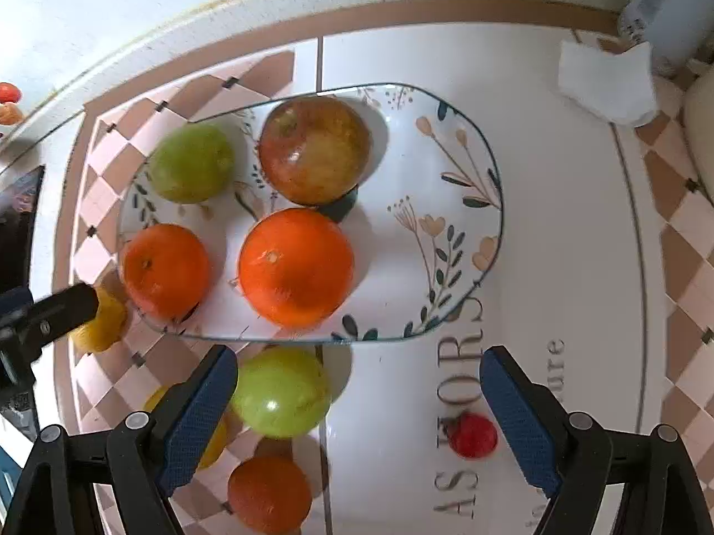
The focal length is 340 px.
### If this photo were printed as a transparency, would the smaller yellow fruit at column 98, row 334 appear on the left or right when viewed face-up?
Left.

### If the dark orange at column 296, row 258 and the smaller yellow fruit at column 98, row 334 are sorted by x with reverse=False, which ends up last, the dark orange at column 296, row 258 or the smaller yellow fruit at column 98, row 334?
The dark orange.

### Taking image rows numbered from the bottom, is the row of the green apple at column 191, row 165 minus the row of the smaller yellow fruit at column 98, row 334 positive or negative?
Positive.

